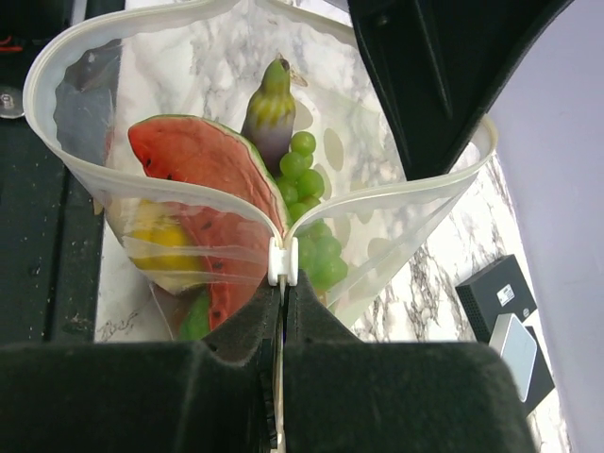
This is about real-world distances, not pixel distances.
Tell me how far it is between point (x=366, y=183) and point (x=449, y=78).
Somewhere around 0.372m.

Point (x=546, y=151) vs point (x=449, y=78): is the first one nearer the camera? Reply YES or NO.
NO

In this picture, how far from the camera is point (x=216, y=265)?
That's 0.187m.

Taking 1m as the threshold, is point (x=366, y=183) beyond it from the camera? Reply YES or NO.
NO

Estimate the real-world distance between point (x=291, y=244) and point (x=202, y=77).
0.359m or so.

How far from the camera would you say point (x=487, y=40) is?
Looks like 0.128m.

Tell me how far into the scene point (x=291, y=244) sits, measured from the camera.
Maybe 0.126m.

